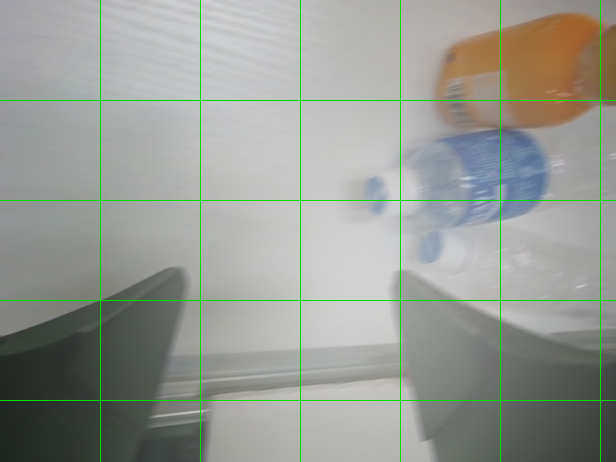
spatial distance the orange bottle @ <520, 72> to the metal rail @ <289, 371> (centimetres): 25.0
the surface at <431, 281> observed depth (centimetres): 31.4
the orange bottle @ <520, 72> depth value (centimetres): 21.0
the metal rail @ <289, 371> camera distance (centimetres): 29.1
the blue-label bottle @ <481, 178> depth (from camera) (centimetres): 22.8
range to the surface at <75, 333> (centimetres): 8.3
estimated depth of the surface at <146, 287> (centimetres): 12.1
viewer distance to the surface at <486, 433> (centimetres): 7.3
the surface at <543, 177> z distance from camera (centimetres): 24.4
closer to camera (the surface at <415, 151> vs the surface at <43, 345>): surface at <43, 345>
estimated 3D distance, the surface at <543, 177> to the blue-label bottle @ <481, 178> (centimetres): 5.1
